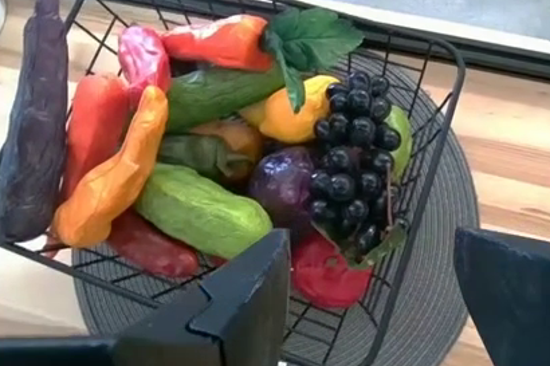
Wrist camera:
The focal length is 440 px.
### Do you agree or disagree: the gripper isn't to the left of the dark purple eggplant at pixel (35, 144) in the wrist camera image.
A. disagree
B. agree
B

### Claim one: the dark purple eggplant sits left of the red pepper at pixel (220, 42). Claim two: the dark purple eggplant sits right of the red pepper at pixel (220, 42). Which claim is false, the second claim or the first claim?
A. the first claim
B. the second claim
B

